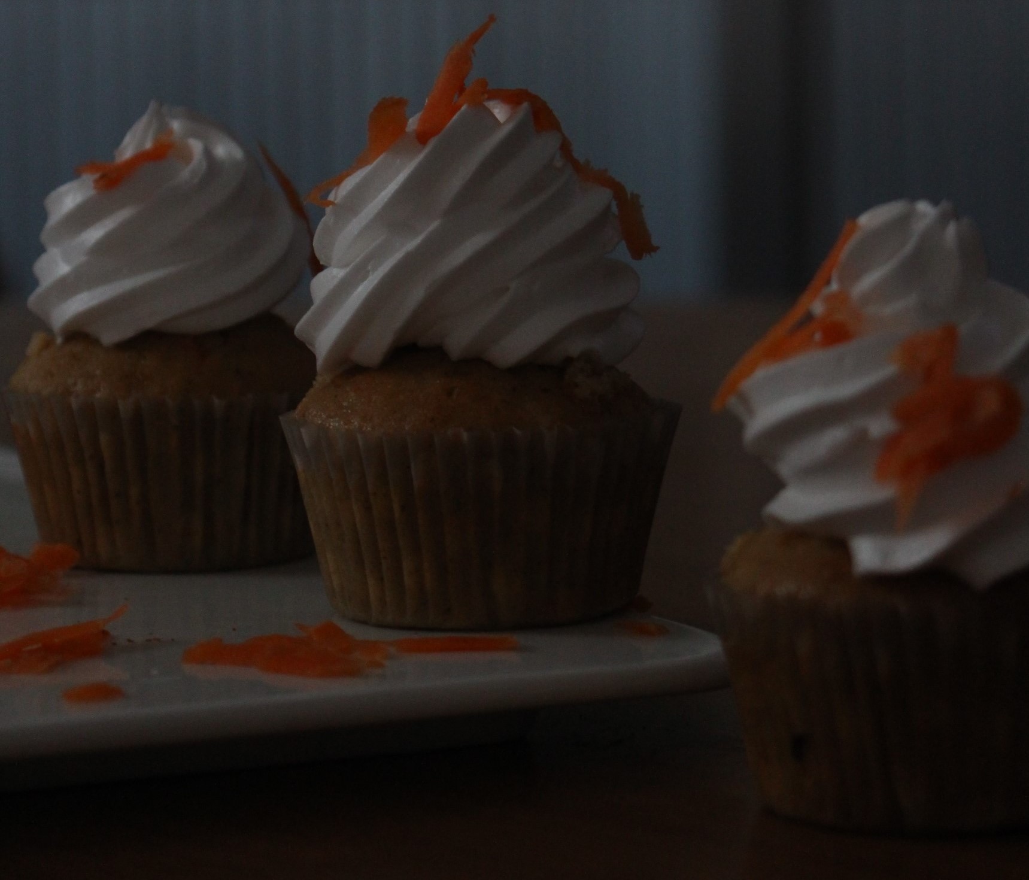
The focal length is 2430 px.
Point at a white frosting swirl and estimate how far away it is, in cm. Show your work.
Location: (469, 253)
Opposite edges: (321, 260), (618, 241)
Apparent size = √((618 - 321)² + (260 - 241)²) = 298 px
Actual size ≈ 5.2 cm
Depth = focal length · actual size / apparent size = 2430 · 5.2 / 298 = 42.4 cm
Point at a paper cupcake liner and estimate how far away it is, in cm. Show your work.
Location: (483, 520)
Opposite edges: (313, 526), (652, 513)
Apparent size = √((652 - 313)² + (526 - 513)²) = 339 px
Actual size ≈ 5.9 cm
Depth = focal length · actual size / apparent size = 2430 · 5.9 / 339 = 42.3 cm
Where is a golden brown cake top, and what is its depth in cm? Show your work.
Location: (469, 394)
Opposite edges: (303, 400), (645, 394)
Apparent size = √((645 - 303)² + (400 - 394)²) = 342 px
Actual size ≈ 6.0 cm
Depth = focal length · actual size / apparent size = 2430 · 6.0 / 342 = 42.6 cm
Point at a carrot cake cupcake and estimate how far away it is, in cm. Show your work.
Location: (477, 370)
Opposite edges: (469, 37), (486, 626)
Apparent size = √((486 - 469)² + (626 - 37)²) = 589 px
Actual size ≈ 10.3 cm
Depth = focal length · actual size / apparent size = 2430 · 10.3 / 589 = 42.5 cm
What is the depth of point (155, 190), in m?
0.485
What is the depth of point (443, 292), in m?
0.421
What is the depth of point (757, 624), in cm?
33.8
